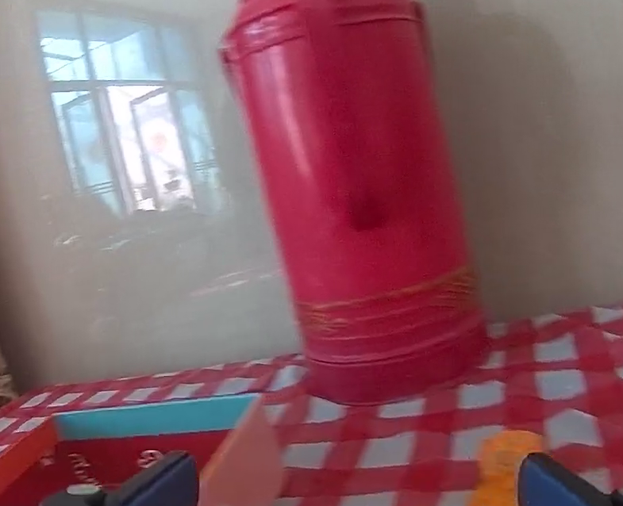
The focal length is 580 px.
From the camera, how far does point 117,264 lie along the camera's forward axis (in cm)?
64.7

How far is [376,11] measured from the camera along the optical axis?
36.8cm

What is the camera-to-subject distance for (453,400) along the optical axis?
0.378 meters

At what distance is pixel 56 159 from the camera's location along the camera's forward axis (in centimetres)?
64.8

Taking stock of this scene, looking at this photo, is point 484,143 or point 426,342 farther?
point 484,143

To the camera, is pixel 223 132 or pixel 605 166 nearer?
pixel 605 166

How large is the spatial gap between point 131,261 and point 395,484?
1.432ft

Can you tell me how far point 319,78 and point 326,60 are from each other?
20 mm

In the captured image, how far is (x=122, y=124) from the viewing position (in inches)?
24.00

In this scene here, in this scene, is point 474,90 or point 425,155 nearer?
point 425,155

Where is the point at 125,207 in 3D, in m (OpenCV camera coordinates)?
(-0.203, -0.053, 0.628)

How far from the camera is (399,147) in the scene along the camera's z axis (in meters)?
0.382

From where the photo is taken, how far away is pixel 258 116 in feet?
1.343

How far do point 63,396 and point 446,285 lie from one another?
0.440 m

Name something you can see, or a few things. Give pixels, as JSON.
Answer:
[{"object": "box", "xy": [153, 461]}]

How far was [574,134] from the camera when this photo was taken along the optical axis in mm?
469

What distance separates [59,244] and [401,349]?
0.464 meters

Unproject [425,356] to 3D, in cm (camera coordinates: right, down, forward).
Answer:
(7.8, 7.1, 39.8)
